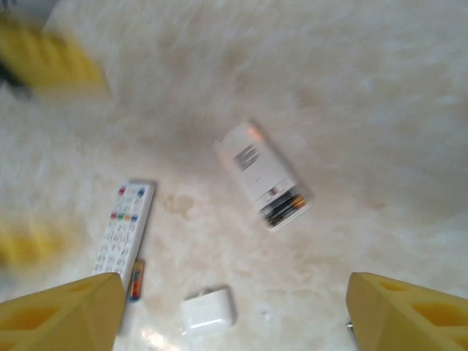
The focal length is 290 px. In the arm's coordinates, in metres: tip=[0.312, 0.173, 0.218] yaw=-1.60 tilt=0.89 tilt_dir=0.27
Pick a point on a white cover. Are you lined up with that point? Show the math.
White cover: pixel (208, 311)
Spot straight below the gripper: (308, 292)
Error right in the picture ~ -0.101 m
Error up in the picture ~ -0.017 m
Picture right, in the arm's axes = (cos(yaw), sin(yaw)) = (cos(-1.60), sin(-1.60)) = (-0.029, -1.000)
Picture up, in the arm's axes = (-sin(yaw), cos(yaw)) = (1.000, -0.029)
Move = error right * picture right + error up * picture up = -0.101 * (-0.029, -1.000) + (-0.017) * (1.000, -0.029) = (-0.014, 0.101) m
New position = tip + move = (0.312, 0.173) + (-0.014, 0.101) = (0.298, 0.274) m
Length of the move = sqrt((-0.014)**2 + 0.101**2) = 0.102 m
Lined up (within 0.02 m)? 0.102 >= 0.02, so no
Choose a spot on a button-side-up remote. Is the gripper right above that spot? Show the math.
Button-side-up remote: pixel (123, 232)
Spot straight below the gripper: (308, 292)
Error right in the picture ~ -0.207 m
Error up in the picture ~ 0.068 m
Picture right, in the arm's axes = (cos(yaw), sin(yaw)) = (cos(-1.60), sin(-1.60)) = (-0.029, -1.000)
Picture up, in the arm's axes = (-sin(yaw), cos(yaw)) = (1.000, -0.029)
Move = error right * picture right + error up * picture up = -0.207 * (-0.029, -1.000) + 0.068 * (1.000, -0.029) = (0.074, 0.205) m
New position = tip + move = (0.312, 0.173) + (0.074, 0.205) = (0.386, 0.378) m
Length of the move = sqrt(0.074**2 + 0.205**2) = 0.218 m
Lined up (within 0.02 m)? 0.218 >= 0.02, so no
